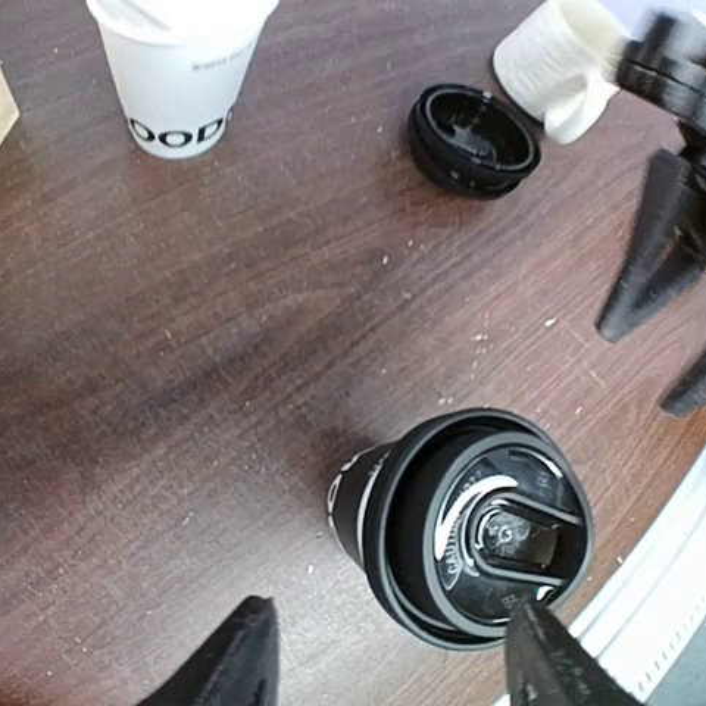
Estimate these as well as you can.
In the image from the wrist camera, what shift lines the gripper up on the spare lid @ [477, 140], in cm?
right 5.8 / up 10.0

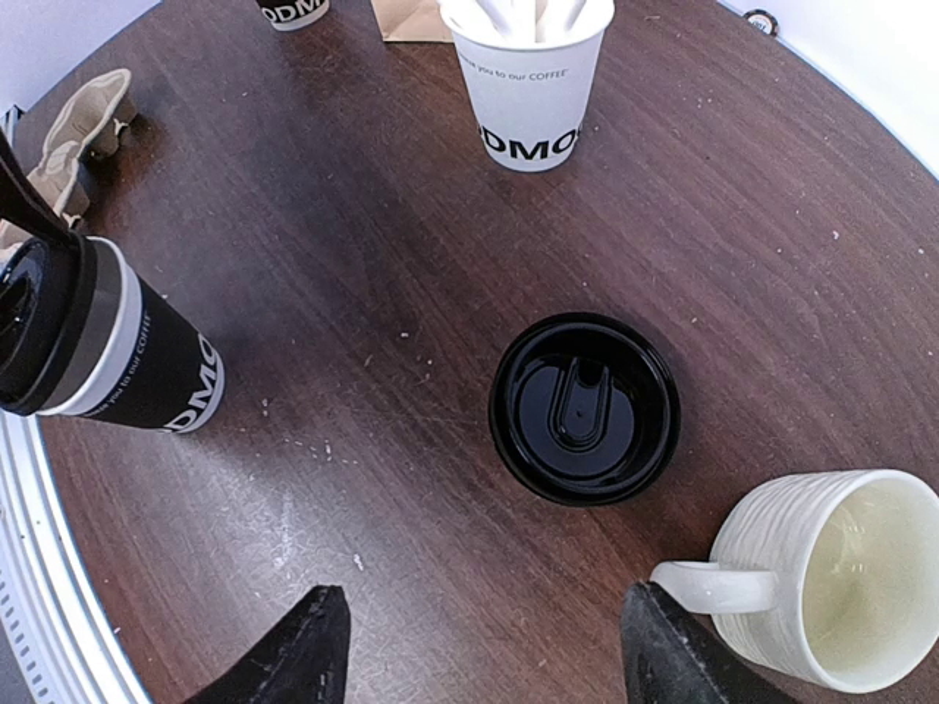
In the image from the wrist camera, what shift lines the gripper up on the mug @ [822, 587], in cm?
right 17.9 / down 10.7

